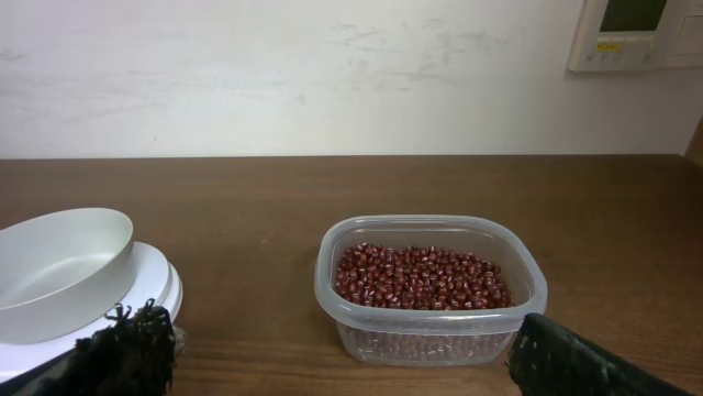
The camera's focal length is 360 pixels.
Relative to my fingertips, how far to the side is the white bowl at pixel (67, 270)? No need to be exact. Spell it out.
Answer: Twenty-five centimetres to the left.
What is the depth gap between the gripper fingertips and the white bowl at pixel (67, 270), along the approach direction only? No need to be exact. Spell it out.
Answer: Eighteen centimetres.
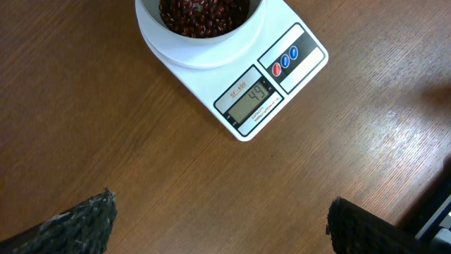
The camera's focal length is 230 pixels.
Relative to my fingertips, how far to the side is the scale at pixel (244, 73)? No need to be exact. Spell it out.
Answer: Two centimetres to the right.
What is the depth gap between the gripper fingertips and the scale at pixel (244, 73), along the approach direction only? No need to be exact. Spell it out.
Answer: Twenty centimetres.
